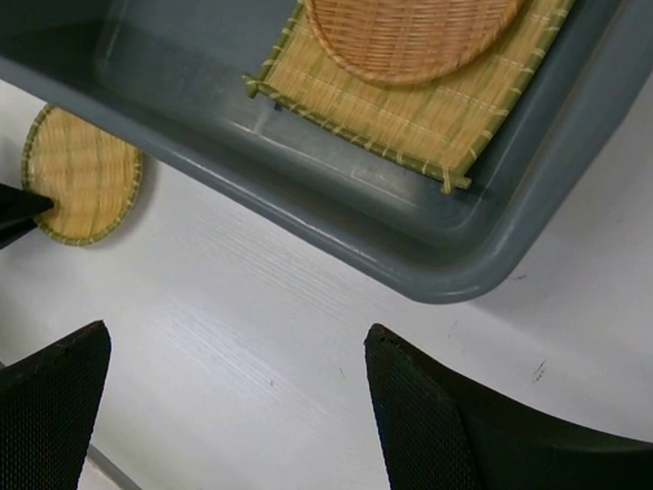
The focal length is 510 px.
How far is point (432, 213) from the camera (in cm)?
42.4
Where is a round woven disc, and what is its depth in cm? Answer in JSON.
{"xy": [398, 21], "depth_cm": 41.0}
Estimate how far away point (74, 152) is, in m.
0.580
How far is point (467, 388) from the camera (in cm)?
9.6
